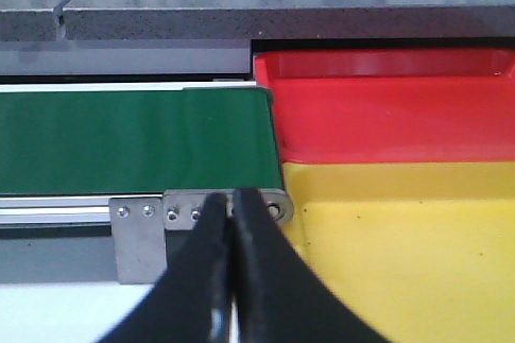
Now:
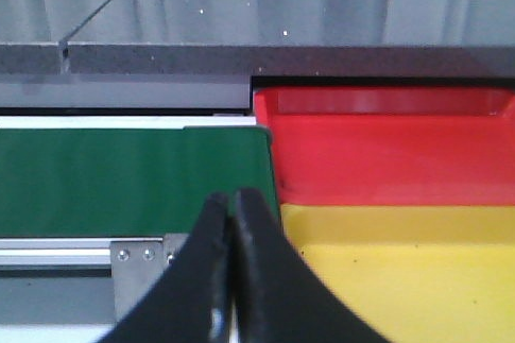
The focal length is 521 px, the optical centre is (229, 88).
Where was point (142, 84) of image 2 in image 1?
[141, 50]
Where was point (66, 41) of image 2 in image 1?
[61, 8]
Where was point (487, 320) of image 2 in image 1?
[493, 272]
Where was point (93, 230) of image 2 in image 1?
[93, 188]
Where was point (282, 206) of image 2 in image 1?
[284, 165]
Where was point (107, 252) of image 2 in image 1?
[107, 209]
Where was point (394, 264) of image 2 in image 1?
[397, 221]
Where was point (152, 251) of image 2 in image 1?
[152, 207]
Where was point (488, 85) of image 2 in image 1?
[493, 46]
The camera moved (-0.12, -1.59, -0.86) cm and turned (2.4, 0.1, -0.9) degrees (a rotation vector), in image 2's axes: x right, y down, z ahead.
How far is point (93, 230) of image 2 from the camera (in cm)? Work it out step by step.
Match in image 1: (93, 188)
Lens distortion: small
With the camera's turn undone = (93, 188) rotated by (-2.4, -0.1, 0.9) degrees = (89, 209)
Disparity in y = 209 − 230 = -21 px
Pixels from centre = 209 − 88 = 121 px
Depth = (focal length × move down − pixels from centre × move ahead) / disparity = (521 × (-1.59) − 121 × (-0.86)) / (-21) = (-828.39 − (-104.06)) / (-21) = -724.33 / (-21) = 34.5 cm
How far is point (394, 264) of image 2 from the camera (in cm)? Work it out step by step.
Match in image 1: (397, 221)
Lens distortion: small
With the camera's turn undone = (397, 221) rotated by (-2.4, -0.1, 0.9) degrees = (396, 247)
Disparity in y = 247 − 264 = -17 px
Pixels from centre = 247 − 88 = 159 px
Depth = (focal length × move down − pixels from centre × move ahead) / disparity = (521 × (-1.59) − 159 × (-0.86)) / (-17) = (-828.39 − (-136.74)) / (-17) = -691.65 / (-17) = 40.7 cm
